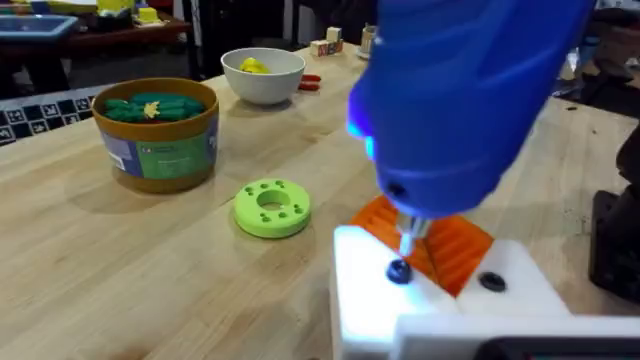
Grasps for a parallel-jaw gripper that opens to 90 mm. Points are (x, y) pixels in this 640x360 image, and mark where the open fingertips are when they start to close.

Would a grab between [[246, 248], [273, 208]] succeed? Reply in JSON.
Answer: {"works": true}

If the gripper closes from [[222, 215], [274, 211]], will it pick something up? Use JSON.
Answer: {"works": true}

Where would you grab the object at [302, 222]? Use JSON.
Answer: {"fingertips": [[269, 253], [273, 207]]}

